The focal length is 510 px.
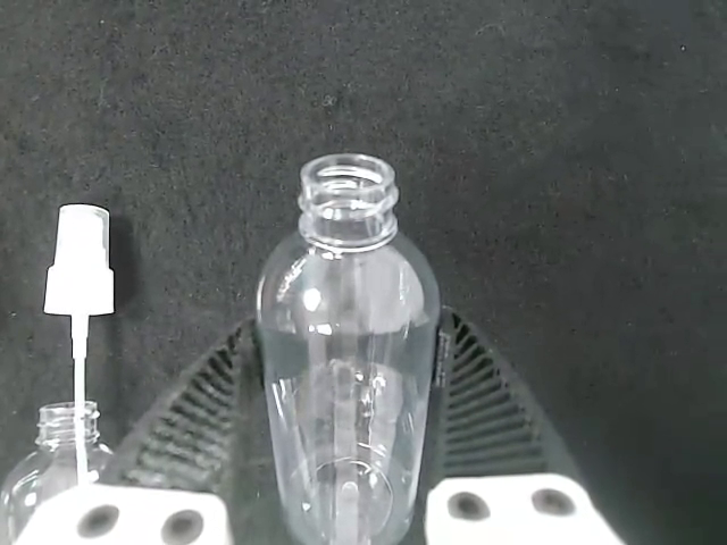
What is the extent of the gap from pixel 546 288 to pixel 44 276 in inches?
7.93

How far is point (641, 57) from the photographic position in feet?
0.671

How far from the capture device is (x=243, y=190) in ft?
0.690

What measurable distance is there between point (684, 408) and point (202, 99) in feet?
0.735

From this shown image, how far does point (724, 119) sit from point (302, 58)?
0.168 meters

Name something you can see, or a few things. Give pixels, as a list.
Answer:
- topless clear bottle [347,329]

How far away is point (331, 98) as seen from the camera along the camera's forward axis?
211mm

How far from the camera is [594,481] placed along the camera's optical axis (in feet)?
0.635

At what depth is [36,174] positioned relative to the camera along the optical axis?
21.6 centimetres

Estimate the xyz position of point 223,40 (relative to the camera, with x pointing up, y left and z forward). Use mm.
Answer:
(95, 56, 217)

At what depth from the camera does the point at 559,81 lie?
206 millimetres

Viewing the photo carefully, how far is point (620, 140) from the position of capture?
202mm

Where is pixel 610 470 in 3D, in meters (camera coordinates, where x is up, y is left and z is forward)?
(-0.076, -0.094, 0.193)

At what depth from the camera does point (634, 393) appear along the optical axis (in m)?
0.195

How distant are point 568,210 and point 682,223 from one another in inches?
1.68
